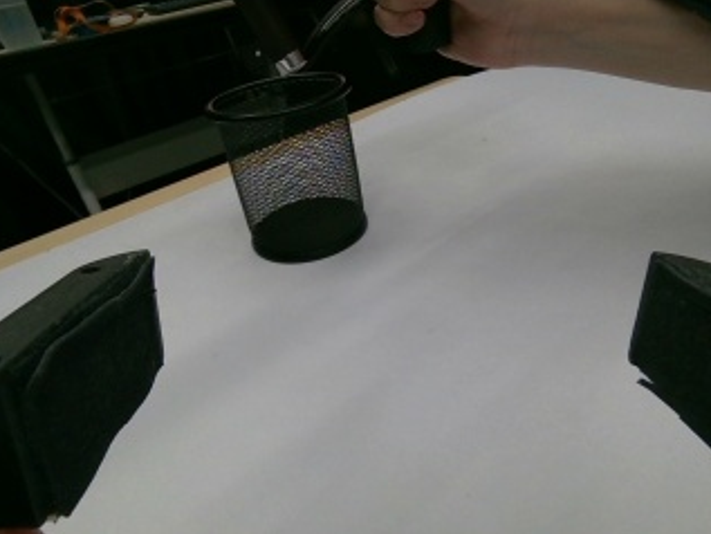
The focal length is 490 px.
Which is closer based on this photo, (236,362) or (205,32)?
(236,362)

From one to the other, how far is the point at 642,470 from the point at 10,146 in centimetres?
185.3

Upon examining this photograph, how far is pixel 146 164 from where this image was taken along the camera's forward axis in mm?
1642

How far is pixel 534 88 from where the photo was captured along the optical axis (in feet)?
1.876

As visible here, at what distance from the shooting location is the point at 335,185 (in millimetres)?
298

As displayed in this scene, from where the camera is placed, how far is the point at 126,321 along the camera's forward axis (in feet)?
0.258

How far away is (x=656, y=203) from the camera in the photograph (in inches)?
12.25

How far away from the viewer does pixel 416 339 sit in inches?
9.26

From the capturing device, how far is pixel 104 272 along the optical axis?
81mm

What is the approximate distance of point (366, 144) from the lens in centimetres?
48.1

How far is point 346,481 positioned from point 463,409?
0.055 metres

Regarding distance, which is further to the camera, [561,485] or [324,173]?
[324,173]

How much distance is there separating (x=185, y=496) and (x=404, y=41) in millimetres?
252

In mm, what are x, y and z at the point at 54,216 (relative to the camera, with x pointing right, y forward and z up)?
(-1030, 1661, 173)

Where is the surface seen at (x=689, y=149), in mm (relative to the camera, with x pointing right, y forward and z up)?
(258, 369, 91)

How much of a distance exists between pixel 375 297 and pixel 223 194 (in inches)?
8.69

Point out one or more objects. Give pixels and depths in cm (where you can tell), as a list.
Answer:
- white table (512,277): 26.7 cm
- black mesh cup (292,167)

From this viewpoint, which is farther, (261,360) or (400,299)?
(400,299)
